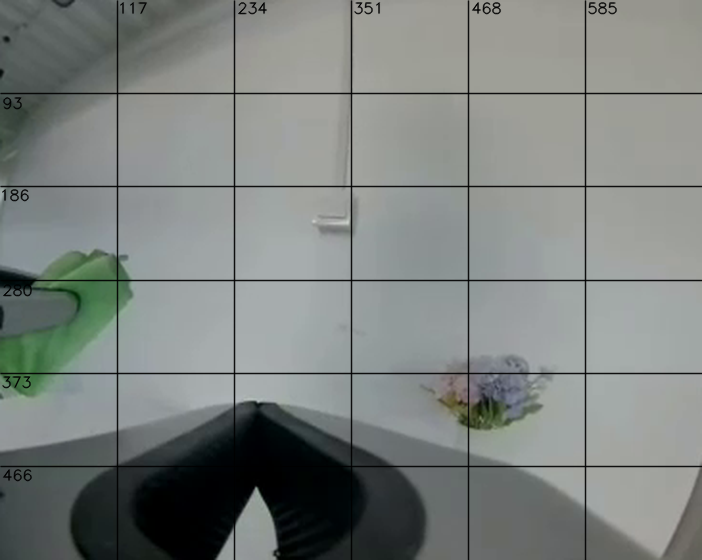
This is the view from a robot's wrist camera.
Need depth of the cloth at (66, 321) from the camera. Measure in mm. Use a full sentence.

The camera is separated from the cloth at (66, 321) by 167 millimeters.

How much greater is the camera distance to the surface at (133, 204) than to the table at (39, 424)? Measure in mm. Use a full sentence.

Behind the table at (39, 424), at a greater camera distance, sits the surface at (133, 204), by 507 millimeters.

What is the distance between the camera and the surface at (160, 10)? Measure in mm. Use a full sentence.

The camera sees the surface at (160, 10) at a depth of 1004 millimeters.

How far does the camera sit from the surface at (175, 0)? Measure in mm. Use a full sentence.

From the viewpoint of this photo, the surface at (175, 0) is 974 millimeters away.

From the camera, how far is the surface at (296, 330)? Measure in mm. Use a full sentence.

The distance between the lens and the surface at (296, 330) is 671 millimeters.

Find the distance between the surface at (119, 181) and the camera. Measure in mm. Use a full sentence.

From the viewpoint of this photo, the surface at (119, 181) is 901 millimeters away.

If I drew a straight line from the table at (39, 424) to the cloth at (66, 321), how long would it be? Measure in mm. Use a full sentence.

The vector from the table at (39, 424) to the cloth at (66, 321) has a length of 528 millimeters.

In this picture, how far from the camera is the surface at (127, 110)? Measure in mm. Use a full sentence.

Relative to the camera, the surface at (127, 110) sits at a depth of 974 millimeters.

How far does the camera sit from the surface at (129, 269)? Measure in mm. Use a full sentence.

Looking through the camera, the surface at (129, 269) is about 818 millimeters away.

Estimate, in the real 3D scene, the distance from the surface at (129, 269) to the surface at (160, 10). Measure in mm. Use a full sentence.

The actual distance between the surface at (129, 269) and the surface at (160, 10) is close to 1546 millimeters.

